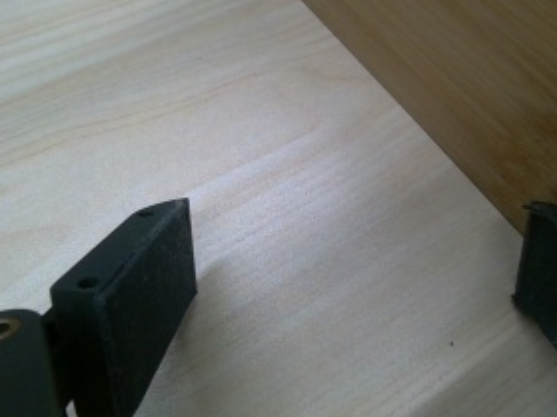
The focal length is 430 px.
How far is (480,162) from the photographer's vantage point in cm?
14.6

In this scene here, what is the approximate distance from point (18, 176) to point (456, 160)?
16.3cm

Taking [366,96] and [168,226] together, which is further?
[366,96]

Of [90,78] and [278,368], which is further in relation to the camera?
[90,78]

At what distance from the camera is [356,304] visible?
0.456ft

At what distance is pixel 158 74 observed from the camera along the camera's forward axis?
0.622ft

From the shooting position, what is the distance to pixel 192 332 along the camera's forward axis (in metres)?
0.14

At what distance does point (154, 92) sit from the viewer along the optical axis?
0.607 feet

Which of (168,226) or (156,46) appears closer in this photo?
(168,226)

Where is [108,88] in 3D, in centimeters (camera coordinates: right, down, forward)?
(-7.0, -5.0, 18.8)

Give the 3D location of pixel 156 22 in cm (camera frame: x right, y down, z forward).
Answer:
(-5.5, -8.6, 20.5)

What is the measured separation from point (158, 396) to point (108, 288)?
0.230ft

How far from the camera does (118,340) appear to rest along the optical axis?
74 mm

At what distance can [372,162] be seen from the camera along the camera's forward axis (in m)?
0.16

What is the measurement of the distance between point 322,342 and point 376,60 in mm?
114

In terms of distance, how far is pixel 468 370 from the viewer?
12.7 centimetres

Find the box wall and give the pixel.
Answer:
(538,76)

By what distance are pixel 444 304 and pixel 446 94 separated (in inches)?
2.83
